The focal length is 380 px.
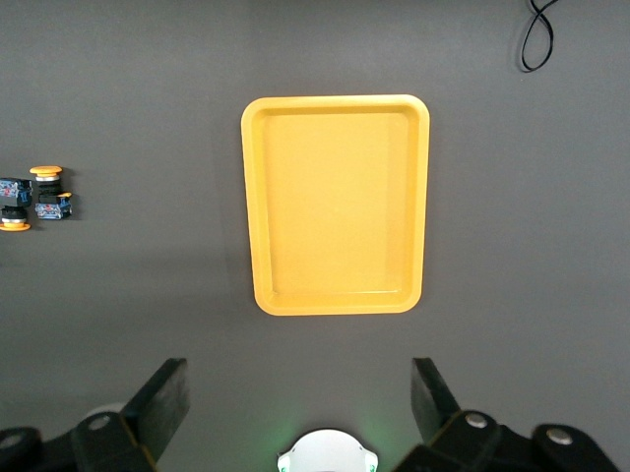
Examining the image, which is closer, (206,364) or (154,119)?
(154,119)

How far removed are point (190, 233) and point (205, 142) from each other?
14.7cm

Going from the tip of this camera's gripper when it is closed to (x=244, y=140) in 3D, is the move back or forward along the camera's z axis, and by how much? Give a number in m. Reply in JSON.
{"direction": "forward", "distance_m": 0.378}

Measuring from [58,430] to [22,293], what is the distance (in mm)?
282

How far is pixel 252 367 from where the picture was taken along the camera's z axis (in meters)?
0.677

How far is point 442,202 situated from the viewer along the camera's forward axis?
59.3 centimetres

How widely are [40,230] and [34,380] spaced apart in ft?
0.951

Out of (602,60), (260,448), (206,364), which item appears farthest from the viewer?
(260,448)

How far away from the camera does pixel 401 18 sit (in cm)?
52.3

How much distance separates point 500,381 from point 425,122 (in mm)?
481

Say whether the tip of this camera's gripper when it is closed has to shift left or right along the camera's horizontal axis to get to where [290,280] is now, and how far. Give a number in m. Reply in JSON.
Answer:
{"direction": "left", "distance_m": 0.033}

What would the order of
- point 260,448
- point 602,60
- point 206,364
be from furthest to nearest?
point 260,448 > point 206,364 > point 602,60

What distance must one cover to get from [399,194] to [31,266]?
61.7 cm

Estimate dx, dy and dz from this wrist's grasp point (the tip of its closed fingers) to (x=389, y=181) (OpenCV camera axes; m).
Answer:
(0.120, -0.145, 0.419)

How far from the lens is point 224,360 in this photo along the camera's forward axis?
26.53 inches

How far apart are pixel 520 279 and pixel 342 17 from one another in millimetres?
493

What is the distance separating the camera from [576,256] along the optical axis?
616mm

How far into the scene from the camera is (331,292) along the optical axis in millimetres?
635

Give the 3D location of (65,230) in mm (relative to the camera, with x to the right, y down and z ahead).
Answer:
(-409, -11, 612)

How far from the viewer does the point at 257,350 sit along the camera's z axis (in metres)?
0.668

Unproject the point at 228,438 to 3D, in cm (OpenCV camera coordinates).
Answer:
(-16.9, 38.3, 72.1)

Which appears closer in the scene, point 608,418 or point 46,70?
point 46,70

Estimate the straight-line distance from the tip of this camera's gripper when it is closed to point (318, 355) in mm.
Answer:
527

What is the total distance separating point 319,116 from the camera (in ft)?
1.827

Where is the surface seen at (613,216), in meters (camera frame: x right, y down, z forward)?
(0.469, -0.033, 0.597)

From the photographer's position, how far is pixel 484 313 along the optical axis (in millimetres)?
645

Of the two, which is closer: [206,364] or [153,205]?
[153,205]
